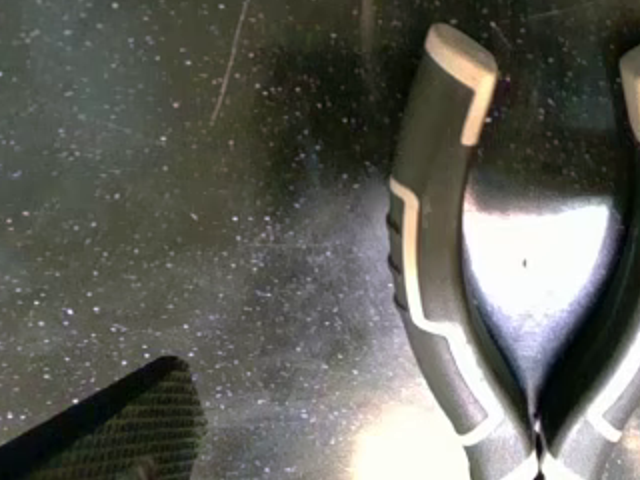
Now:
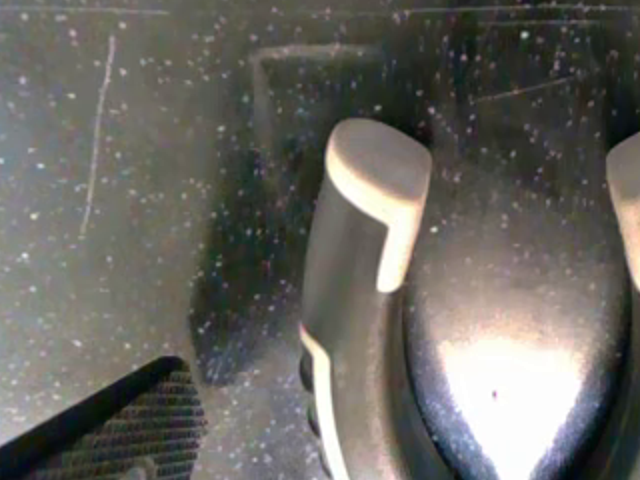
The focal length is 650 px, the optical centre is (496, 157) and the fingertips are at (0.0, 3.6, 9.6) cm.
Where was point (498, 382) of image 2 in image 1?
[529, 250]
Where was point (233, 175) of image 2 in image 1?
[338, 73]
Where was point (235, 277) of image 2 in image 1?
[329, 159]
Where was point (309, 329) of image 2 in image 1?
[401, 180]
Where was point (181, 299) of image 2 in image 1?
[284, 177]
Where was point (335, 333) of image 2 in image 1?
[424, 180]
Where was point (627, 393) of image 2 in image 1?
[629, 252]
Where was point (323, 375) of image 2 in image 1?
[411, 216]
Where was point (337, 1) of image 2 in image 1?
out of view
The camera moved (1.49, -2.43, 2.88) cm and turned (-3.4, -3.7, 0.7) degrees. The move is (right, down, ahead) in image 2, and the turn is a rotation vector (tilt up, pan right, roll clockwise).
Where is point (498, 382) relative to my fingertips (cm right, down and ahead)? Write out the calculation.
Match in image 1: (529, 250)
Lens distortion: small
Without the rotation = (529, 250) rotated by (3.4, 3.7, -0.7) degrees = (572, 211)
Shift in y = 211 - 382 = -171 px
Pixels from centre = 211 - 157 = 54 px
Depth = (focal length × move down - pixels from centre × move ahead) / shift = (650 × (-2.43) - 54 × 2.88) / (-171) = (-1579.5 - 155.52) / (-171) = -1735.02 / (-171) = 10.1 cm
Right of the camera = (x - centre x) × depth / focal length = (498 - 496) × 10.1 / 650 = 0.0 cm
Down from the camera = (y - centre y) × depth / focal length = (382 - 157) × 10.1 / 650 = 3.5 cm
Offset = (right, down, depth) - fingertips = (0.0, 3.5, 10.1) - (0.0, 3.6, 9.6) = (0.0, -0.1, 0.5) cm
Between the fingers? maybe
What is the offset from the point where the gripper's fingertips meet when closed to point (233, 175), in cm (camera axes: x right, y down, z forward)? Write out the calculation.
Match in image 1: (338, 73)
Lens distortion: small
Without the rotation = (338, 73) rotated by (3.4, 3.7, -0.7) degrees = (379, 37)
Shift in x = 379 - 233 = 146 px
Pixels from centre = 379 - 496 = -117 px
Depth = (focal length × move right - pixels from centre × move ahead) / shift = (650 × 1.49 - (-117) × 2.88) / 146 = (968.5 - (-336.96)) / 146 = 1305.46 / 146 = 8.9 cm
Right of the camera = (x - centre x) × depth / focal length = (233 - 496) × 8.9 / 650 = -3.6 cm
Down from the camera = (y - centre y) × depth / focal length = (175 - 157) × 8.9 / 650 = 0.2 cm
Offset = (right, down, depth) - fingertips = (-3.6, 0.2, 8.9) - (0.0, 3.6, 9.6) = (-3.6, -3.4, -0.7) cm
Between the fingers? no
